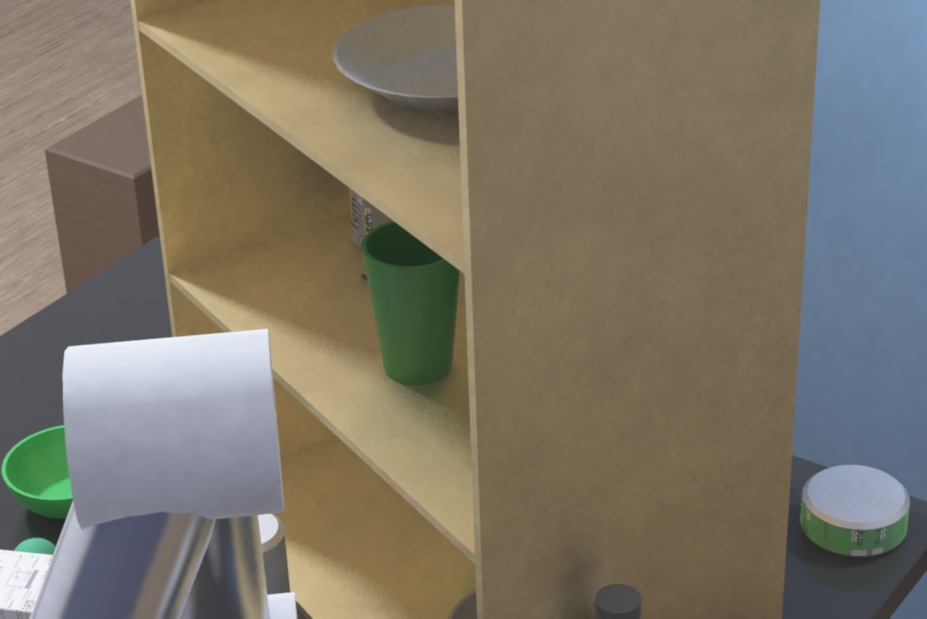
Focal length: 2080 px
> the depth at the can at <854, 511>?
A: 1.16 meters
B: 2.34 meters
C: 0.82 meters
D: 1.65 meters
D
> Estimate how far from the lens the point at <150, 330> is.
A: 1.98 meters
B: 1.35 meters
A
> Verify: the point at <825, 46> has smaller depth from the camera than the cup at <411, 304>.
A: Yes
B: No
B
